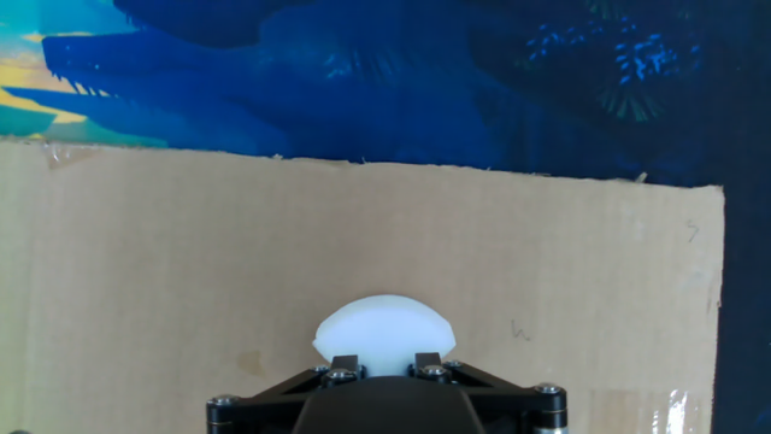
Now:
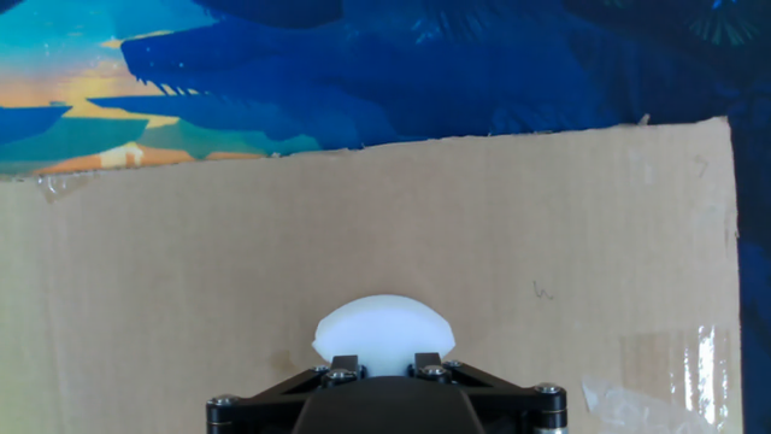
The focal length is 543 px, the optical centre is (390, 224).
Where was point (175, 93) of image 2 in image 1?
[86, 92]
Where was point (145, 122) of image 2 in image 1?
[53, 116]
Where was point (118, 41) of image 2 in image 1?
[40, 36]
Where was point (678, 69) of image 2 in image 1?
[579, 137]
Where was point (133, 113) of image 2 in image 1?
[43, 107]
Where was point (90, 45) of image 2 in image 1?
[13, 36]
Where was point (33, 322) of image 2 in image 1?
out of view
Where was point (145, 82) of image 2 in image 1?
[59, 78]
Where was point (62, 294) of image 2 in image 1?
out of view
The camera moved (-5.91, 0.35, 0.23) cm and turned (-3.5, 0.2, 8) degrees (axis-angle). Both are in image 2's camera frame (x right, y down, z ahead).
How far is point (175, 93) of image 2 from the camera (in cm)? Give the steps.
In image 1: (86, 92)
Lens distortion: small
Corrected for the turn = (86, 92) rotated by (3.5, -0.2, -8) degrees = (61, 101)
Parallax in x = 61 - 175 = -114 px
Pixels from centre = 61 - 390 = -329 px
Depth = (focal length * move right - pixels from centre * move ahead) / parallax = (543 * (-5.91) - (-329) * 0.23) / (-114) = (-3209.13 - (-75.67)) / (-114) = -3133.46 / (-114) = 27.5 cm
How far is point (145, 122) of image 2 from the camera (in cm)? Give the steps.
In image 1: (53, 116)
Lens distortion: small
Corrected for the turn = (53, 116) rotated by (3.5, -0.2, -8) degrees = (32, 130)
Parallax in x = 32 - 145 = -113 px
Pixels from centre = 32 - 390 = -358 px
Depth = (focal length * move right - pixels from centre * move ahead) / parallax = (543 * (-5.91) - (-358) * 0.23) / (-113) = (-3209.13 - (-82.34)) / (-113) = -3126.79 / (-113) = 27.7 cm
